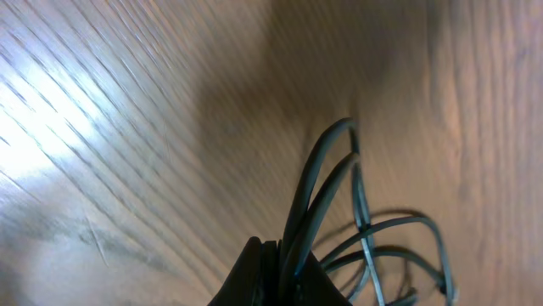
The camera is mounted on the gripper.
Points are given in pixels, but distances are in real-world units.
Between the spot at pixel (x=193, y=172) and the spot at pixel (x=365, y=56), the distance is 0.11m.
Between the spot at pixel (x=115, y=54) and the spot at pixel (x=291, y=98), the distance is 0.08m.
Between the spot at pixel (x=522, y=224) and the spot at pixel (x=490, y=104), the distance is 0.15m.
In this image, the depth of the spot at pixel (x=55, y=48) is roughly 0.10m.
